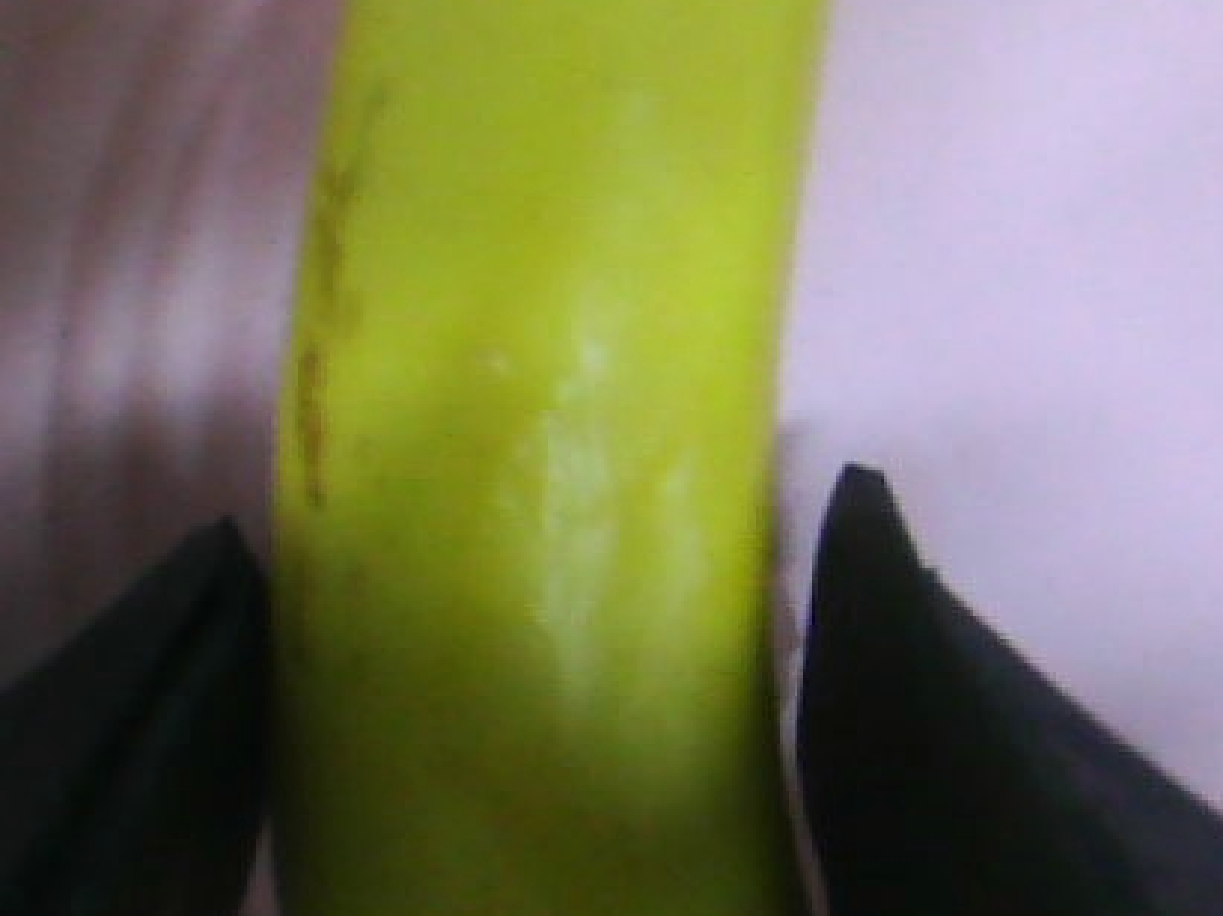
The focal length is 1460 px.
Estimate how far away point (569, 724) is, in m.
0.10
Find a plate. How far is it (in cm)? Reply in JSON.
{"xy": [1156, 298], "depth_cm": 15.2}
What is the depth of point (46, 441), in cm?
12.3
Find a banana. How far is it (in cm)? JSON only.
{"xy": [528, 816], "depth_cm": 9.8}
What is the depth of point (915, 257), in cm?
14.8
